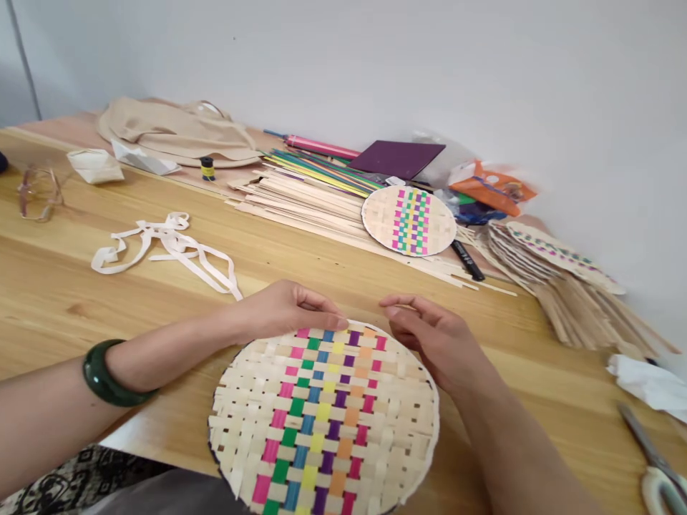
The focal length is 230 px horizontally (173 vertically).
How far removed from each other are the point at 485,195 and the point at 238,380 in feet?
1.999

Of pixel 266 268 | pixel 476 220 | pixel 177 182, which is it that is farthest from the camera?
pixel 476 220

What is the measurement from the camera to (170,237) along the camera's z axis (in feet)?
0.882

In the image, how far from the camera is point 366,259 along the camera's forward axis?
38.9 cm

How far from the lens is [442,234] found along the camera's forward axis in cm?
46.6

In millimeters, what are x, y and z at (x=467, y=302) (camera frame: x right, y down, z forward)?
(190, 95, 406)

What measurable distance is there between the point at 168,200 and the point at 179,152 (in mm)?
182

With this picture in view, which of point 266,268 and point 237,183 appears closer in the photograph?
point 266,268

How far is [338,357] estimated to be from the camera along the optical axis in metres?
0.215

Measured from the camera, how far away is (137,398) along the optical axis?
13.9 cm

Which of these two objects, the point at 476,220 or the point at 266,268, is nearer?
the point at 266,268

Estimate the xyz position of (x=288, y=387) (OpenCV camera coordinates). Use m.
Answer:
(-0.051, 0.155, 0.196)

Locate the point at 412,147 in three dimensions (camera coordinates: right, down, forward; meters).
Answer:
(0.144, -0.322, 0.541)

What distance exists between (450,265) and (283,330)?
0.364 m

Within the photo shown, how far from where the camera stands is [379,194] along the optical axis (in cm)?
44.6

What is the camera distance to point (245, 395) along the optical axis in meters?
0.184

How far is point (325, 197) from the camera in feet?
1.362

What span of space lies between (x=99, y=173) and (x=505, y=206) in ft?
2.441

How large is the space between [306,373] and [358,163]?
58.2cm

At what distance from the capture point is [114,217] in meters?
0.261

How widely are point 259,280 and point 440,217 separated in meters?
0.376

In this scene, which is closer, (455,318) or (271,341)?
(271,341)

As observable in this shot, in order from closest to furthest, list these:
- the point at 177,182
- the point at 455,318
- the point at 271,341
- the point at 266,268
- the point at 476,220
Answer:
the point at 271,341
the point at 455,318
the point at 266,268
the point at 177,182
the point at 476,220
